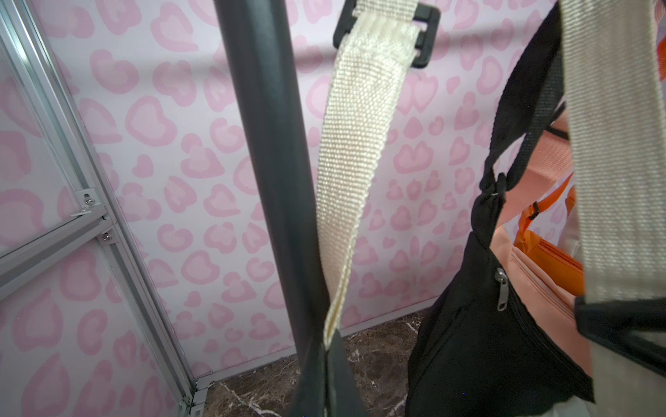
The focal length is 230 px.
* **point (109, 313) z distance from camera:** 37.8 cm.
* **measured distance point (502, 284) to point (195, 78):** 48.1 cm.
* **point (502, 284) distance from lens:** 19.1 cm.
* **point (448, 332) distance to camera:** 21.2 cm.
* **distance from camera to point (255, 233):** 48.2 cm.
